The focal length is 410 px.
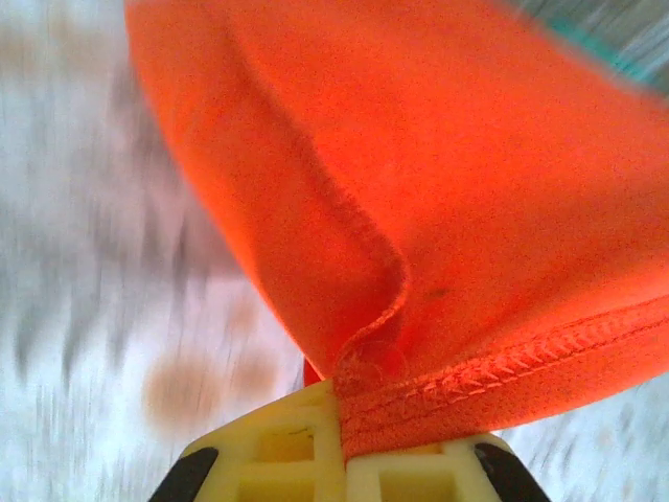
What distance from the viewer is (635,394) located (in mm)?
477

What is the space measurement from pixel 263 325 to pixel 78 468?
120 millimetres

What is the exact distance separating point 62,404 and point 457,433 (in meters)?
0.207

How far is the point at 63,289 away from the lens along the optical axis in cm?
21.7

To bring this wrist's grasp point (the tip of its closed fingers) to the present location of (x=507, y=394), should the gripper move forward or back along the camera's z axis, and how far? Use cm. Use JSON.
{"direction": "back", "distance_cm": 2.1}

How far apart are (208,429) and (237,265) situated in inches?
4.08

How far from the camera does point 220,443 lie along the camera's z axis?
0.065m

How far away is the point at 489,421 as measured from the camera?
0.070 metres

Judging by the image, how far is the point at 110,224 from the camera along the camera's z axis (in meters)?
0.245

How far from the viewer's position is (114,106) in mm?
280

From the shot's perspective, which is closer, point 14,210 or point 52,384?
point 52,384

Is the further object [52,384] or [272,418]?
[52,384]

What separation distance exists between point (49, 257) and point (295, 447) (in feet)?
0.696

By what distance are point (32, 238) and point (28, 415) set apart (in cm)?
9.2

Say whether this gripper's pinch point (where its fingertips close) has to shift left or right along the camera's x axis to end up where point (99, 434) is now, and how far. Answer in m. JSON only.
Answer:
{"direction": "left", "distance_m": 0.120}

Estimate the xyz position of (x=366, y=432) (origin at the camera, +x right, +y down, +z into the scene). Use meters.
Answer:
(0.005, 0.030, 0.067)

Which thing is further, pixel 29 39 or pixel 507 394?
pixel 29 39

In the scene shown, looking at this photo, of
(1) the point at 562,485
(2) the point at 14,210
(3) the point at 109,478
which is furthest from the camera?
(1) the point at 562,485

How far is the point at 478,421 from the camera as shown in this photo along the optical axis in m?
0.070

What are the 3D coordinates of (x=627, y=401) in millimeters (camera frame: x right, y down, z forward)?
(333, 172, 463)

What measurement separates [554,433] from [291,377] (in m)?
0.271

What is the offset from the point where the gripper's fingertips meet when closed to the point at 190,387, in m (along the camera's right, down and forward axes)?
(-0.085, 0.043, 0.136)

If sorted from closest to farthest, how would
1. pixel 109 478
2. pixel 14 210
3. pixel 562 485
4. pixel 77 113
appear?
pixel 109 478 → pixel 14 210 → pixel 77 113 → pixel 562 485

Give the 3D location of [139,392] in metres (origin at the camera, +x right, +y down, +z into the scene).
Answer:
(-0.106, 0.075, 0.215)

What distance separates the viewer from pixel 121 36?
0.308 meters

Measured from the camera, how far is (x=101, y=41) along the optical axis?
297mm

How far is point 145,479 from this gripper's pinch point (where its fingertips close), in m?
0.165
